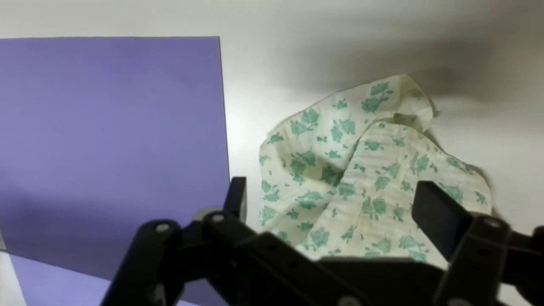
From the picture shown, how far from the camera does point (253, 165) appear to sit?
0.928ft

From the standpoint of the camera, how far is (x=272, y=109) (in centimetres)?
26.5

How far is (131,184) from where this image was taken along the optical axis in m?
0.30

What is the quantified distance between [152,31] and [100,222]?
0.20 metres

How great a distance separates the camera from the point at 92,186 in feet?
1.01

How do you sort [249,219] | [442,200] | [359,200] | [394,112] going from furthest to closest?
1. [249,219]
2. [394,112]
3. [359,200]
4. [442,200]

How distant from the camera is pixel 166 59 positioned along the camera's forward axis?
10.26 inches

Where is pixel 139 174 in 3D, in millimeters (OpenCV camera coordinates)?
(-128, 19, 298)

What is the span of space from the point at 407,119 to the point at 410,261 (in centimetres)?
17.5

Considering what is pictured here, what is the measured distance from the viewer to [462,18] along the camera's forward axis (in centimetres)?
23.0

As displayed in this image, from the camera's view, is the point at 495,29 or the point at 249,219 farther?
the point at 249,219

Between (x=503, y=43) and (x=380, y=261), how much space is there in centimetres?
22.6

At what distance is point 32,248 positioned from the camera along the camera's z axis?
1.124 feet

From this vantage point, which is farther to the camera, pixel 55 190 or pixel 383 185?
pixel 55 190

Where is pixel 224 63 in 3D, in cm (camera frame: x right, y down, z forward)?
(-4.0, -7.5, 25.7)

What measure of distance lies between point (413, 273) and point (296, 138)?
0.18m

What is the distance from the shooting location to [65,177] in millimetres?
308

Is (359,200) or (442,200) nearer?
(442,200)

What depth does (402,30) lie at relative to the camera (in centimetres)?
23.6

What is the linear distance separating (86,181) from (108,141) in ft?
0.17

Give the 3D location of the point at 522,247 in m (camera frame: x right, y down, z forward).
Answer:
(0.089, 0.033, 0.112)

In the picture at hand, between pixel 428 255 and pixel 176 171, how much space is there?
0.23m

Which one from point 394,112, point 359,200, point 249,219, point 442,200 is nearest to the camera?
point 442,200
